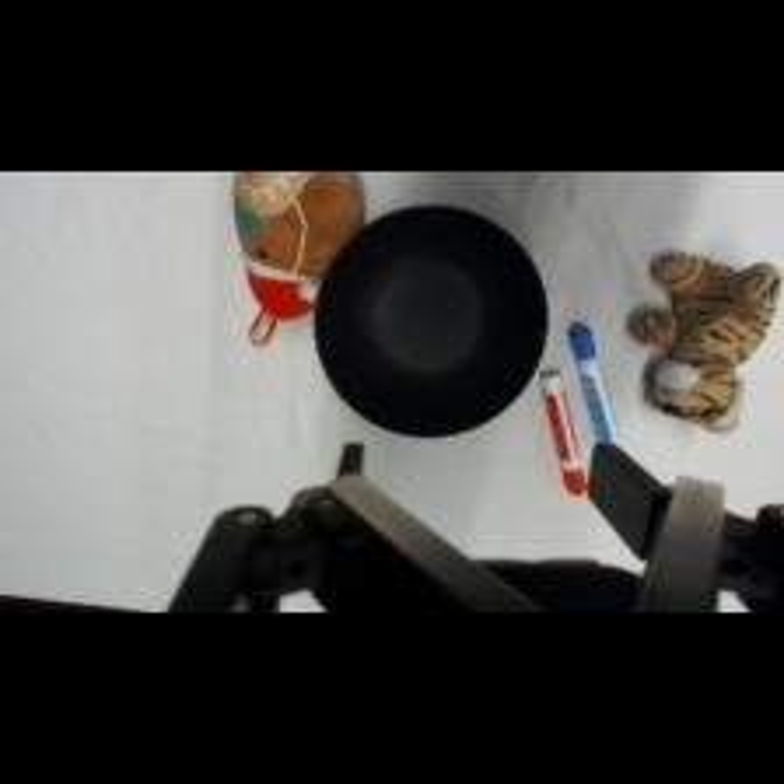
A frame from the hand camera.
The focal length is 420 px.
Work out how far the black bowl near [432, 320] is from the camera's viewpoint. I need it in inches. 14.8 in
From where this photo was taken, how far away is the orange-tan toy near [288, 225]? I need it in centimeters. 29.7 cm
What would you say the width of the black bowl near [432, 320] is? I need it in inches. 7.0 in
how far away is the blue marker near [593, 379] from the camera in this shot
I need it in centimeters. 37.2 cm
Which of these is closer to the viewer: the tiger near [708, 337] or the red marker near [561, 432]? the tiger
